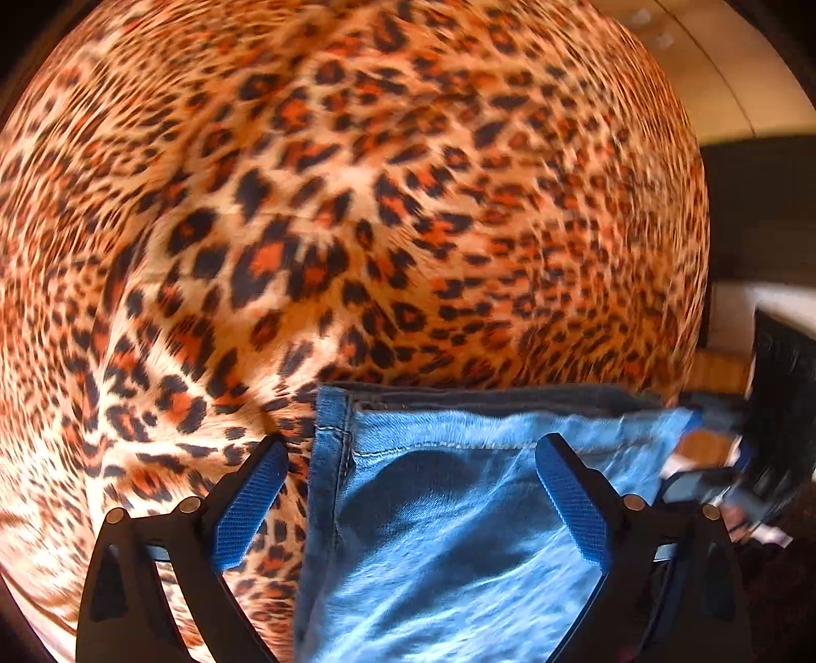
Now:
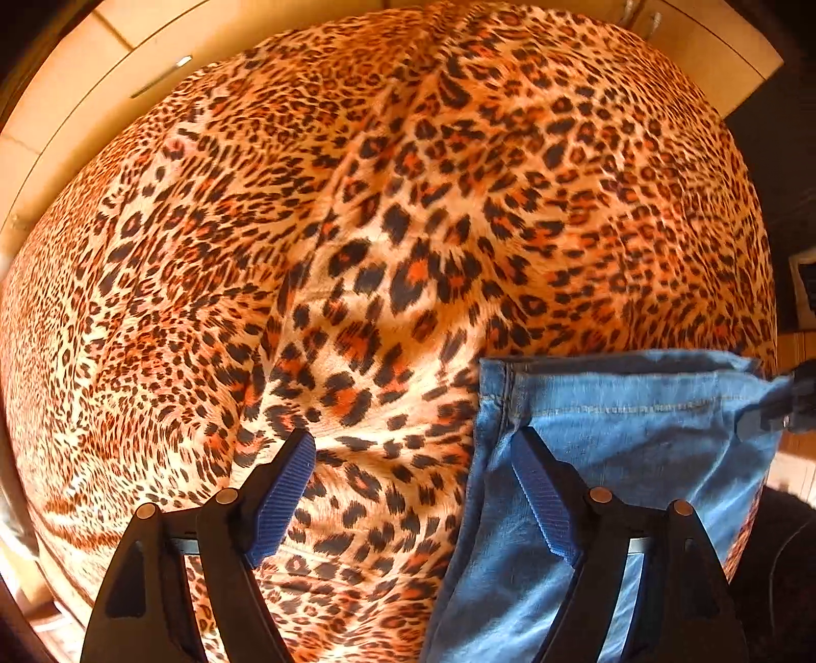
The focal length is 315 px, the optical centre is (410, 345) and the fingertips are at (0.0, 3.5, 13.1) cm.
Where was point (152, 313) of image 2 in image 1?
[15, 278]
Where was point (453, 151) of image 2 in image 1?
[360, 104]
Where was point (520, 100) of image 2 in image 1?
[470, 60]
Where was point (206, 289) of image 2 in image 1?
[57, 257]
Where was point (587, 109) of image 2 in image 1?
[551, 92]
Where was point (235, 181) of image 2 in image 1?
[108, 119]
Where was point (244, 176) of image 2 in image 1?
[116, 114]
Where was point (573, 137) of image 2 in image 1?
[520, 117]
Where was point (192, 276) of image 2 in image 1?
[47, 238]
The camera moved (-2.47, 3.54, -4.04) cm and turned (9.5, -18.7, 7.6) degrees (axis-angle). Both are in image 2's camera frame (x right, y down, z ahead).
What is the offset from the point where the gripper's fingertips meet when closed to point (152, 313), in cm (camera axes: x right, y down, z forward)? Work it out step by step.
Same point in image 1: (15, 278)
Lens distortion: large, but it mostly cancels out here
With the camera's turn undone = (15, 278) rotated by (-9.5, 18.7, -7.6) degrees = (208, 375)
Shift in y = 375 - 313 = 62 px
Pixels from centre = 375 - 345 = 30 px
Depth = (focal length * move down - pixels from centre * move ahead) / shift = (315 * 3.54 - 30 * (-4.04)) / 62 = (1115.1 - (-121.2)) / 62 = 1236.3 / 62 = 19.9 cm
Right of the camera ~ -21.8 cm
Down from the camera ~ -2.7 cm
Offset = (right, down, depth) - fingertips = (-21.8, -2.7, 19.9) - (0.0, 3.5, 13.1) = (-21.8, -6.2, 6.8) cm
Between the fingers? no
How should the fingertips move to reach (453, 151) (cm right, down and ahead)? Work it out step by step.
Same point in image 1: (360, 104)
Lens distortion: too large to triangulate
Estimated depth ~ 16.9 cm
Right of the camera ~ 2.7 cm
Down from the camera ~ -12.2 cm
Offset = (right, down, depth) - fingertips = (2.7, -12.2, 16.9) - (0.0, 3.5, 13.1) = (2.7, -15.7, 3.8) cm
Between the fingers? no
